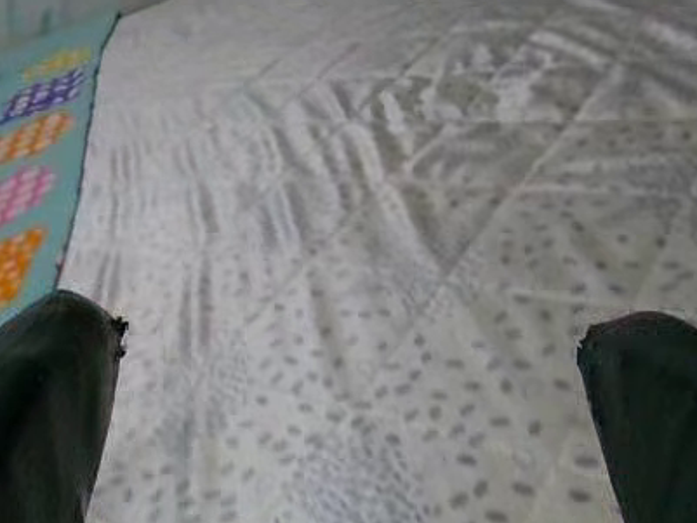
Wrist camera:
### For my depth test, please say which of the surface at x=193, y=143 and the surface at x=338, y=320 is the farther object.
surface at x=193, y=143

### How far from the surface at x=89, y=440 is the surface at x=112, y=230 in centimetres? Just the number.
51.7

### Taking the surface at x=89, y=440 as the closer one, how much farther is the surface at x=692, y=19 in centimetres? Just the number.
50.8

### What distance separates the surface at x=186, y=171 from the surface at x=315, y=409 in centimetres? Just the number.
35.1

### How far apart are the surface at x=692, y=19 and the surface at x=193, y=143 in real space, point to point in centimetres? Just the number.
43.7

